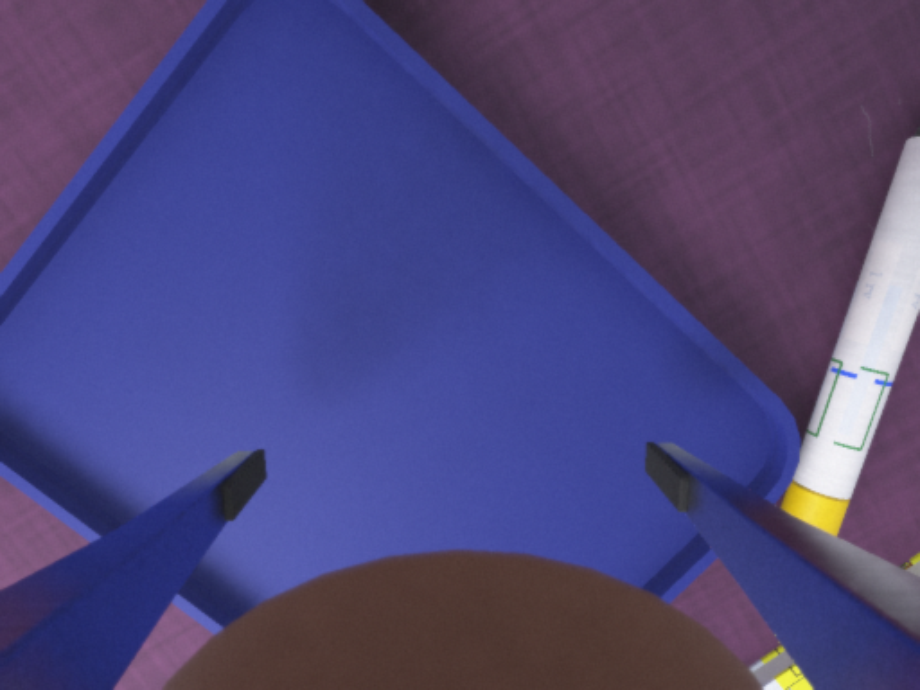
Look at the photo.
What is the remaining forward travel for the fingers to reach the marker? Approximately 0.01 m
If the hand keeps moving straight where it points, how far until the fingertips are level with the tray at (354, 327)? Approximately 0.02 m
Teleop check — nudging the hand 0.06 m forward, would it still be short of the spot at (13, 169)? Nope
Ignoring left-right and up-down, how far ahead of the fingers along the tool axis is the spot at (360, 200)? Approximately 0.02 m
How would you describe where the spot at (640, 142) is, relative to the fingers, on all three gripper axes? Right by 0.05 m, up by 0.08 m, forward by 0.03 m
Relative to my gripper, is the tray on the left or the right? Left
